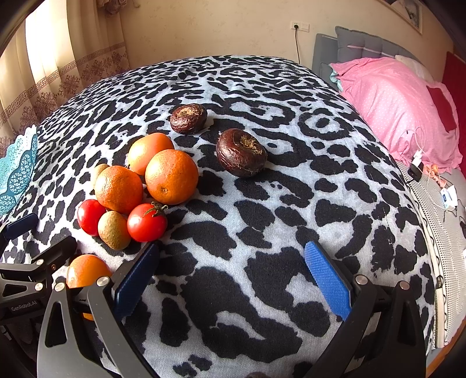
Is the small tan fruit at pixel column 112, row 228 or the dark wrinkled fruit at pixel column 241, row 155 longer in real life?

dark wrinkled fruit

Where the dark wrinkled fruit at pixel column 241, row 155 is the reference, is the small tan fruit at pixel column 112, row 228 right or left of it in the photo?

left

camera frame: the location of the mandarin at pixel column 172, row 175 relative to the small tan fruit at pixel column 112, row 228, as left/right, up/down, forward/back distances? (Unit: meters)

0.041 right, then 0.036 up, then 0.012 forward

Image-space vertical direction needed to move the dark wrinkled fruit at pixel column 241, row 155 onto the small tan fruit at pixel column 112, row 228: up or down?

down

